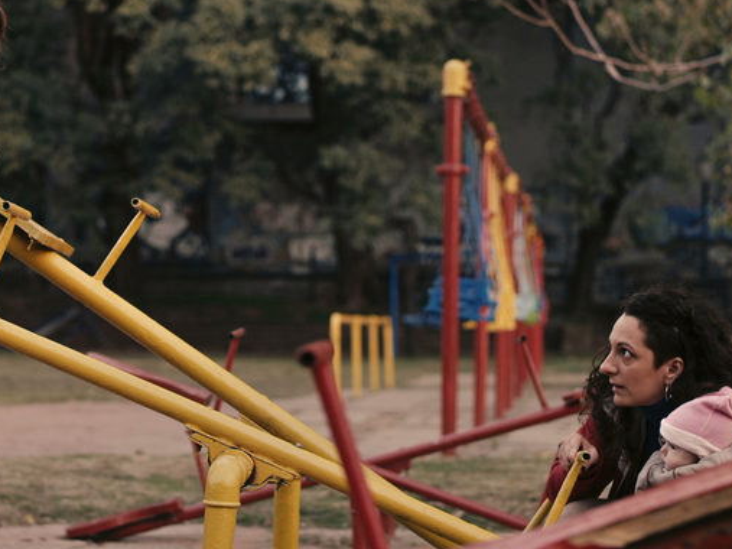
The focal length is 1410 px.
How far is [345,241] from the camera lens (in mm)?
22921

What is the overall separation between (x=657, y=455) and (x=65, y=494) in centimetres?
407

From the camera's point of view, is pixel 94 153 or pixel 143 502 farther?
pixel 94 153

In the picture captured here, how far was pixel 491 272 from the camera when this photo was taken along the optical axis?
30.4 feet

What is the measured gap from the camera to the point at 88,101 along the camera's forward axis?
885 inches

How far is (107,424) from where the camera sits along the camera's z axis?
995cm

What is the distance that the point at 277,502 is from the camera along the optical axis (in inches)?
109

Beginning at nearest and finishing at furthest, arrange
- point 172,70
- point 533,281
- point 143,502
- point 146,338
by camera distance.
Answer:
point 146,338
point 143,502
point 533,281
point 172,70

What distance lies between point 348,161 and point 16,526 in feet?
49.7

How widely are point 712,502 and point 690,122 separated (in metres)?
24.1

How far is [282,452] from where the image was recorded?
8.62ft

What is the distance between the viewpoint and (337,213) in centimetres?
2099

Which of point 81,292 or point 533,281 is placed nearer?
point 81,292

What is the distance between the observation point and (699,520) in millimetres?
1540

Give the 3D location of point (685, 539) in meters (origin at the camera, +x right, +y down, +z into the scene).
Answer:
(0.35, 0.29, 1.55)

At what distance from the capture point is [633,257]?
25959 millimetres

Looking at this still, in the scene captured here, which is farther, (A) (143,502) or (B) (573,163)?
(B) (573,163)

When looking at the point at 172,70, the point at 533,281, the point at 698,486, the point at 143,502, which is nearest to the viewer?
the point at 698,486

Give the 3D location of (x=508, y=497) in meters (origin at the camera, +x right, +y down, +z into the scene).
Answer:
(0.62, 0.97, 6.18)

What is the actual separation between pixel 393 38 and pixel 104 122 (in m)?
4.52

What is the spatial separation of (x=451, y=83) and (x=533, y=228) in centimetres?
834

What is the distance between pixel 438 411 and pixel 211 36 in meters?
9.35

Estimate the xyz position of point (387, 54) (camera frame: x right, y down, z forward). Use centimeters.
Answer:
(32, -321, 2059)
